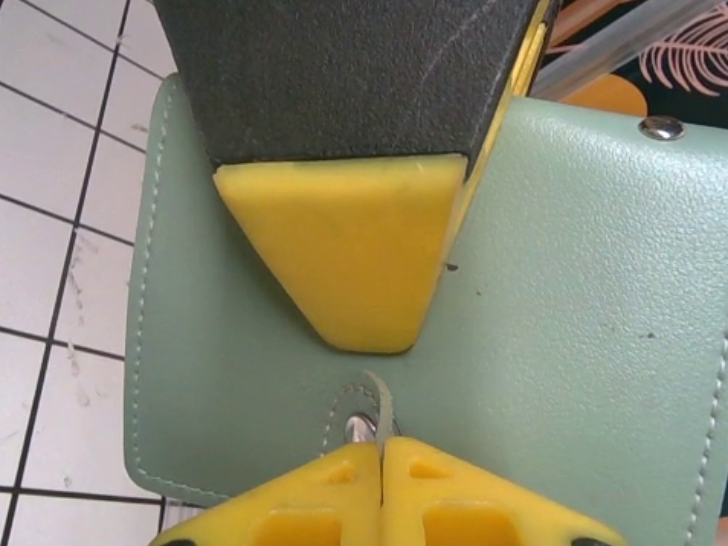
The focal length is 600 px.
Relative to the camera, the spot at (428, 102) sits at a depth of 3.1 inches.
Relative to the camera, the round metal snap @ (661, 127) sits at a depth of 3.6 inches.
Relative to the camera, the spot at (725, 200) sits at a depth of 3.5 inches.
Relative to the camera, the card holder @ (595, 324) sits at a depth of 3.7 inches.
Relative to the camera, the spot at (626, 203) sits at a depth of 3.6 inches.
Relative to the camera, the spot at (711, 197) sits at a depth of 3.5 inches.
